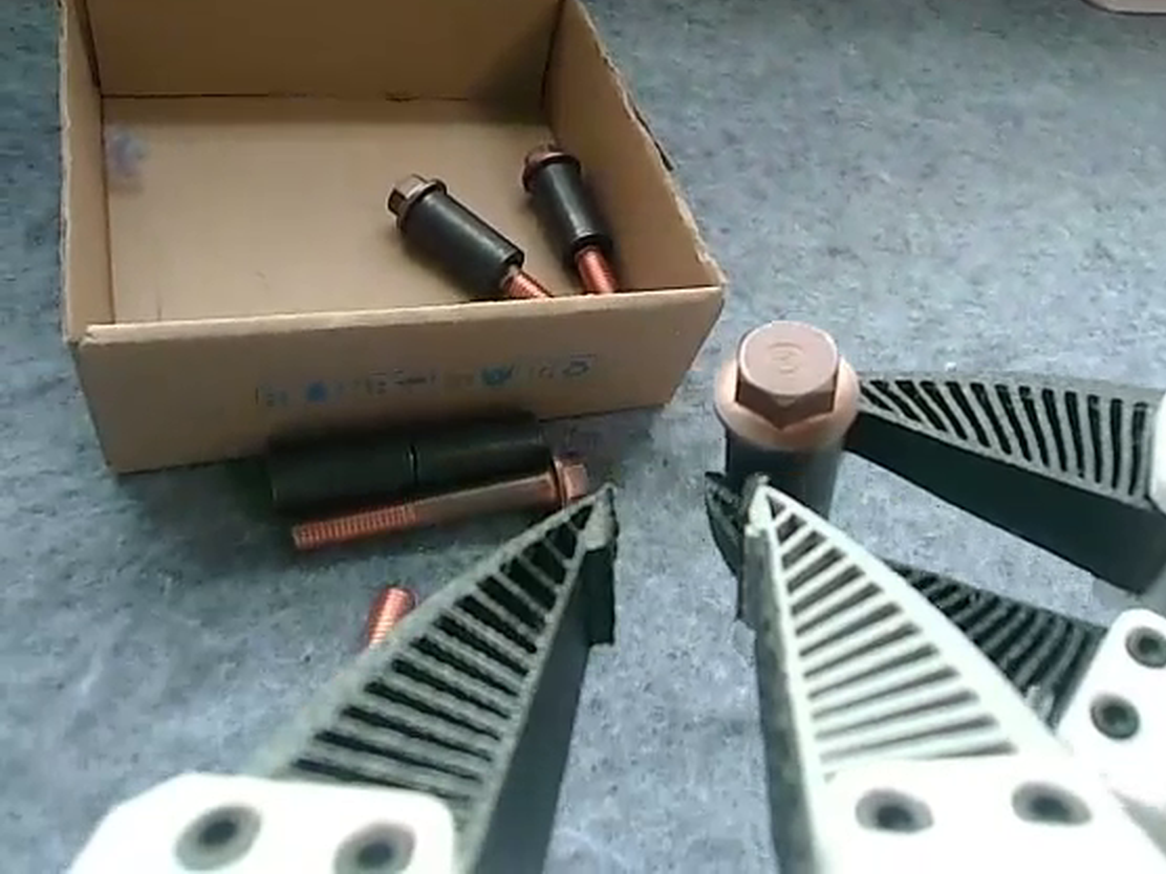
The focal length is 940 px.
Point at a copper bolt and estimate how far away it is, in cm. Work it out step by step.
Location: (542, 491)
Edge pixels: (297, 549), (585, 476)
Span in pixels = sqrt((585 - 297)^2 + (549 - 476)^2) = 297 px
True span ≈ 7.3 cm
Depth = focal length * true span / span in pixels = 940 * 7.3 / 297 = 23.1 cm
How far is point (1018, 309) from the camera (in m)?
0.37
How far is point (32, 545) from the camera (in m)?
0.22
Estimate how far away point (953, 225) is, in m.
0.39
